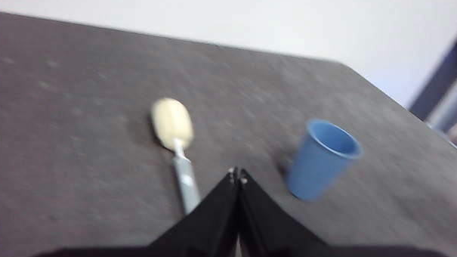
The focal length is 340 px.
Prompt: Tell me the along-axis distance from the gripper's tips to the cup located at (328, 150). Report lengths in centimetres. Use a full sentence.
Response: The approach-axis offset between the TCP and the cup located at (328, 150) is 30.8 centimetres.

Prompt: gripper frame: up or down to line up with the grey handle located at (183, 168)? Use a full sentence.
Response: In the gripper's frame, the vertical direction toward the grey handle located at (183, 168) is down.

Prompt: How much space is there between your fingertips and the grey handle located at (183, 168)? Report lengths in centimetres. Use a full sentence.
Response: The grey handle located at (183, 168) sits 34.6 centimetres from the gripper's fingertips.

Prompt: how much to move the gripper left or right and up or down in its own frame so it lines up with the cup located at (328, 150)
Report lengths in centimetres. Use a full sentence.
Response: The sideways and vertical offset from the gripper's axis to the cup located at (328, 150) is 12.4 centimetres to the right and 14.4 centimetres down.

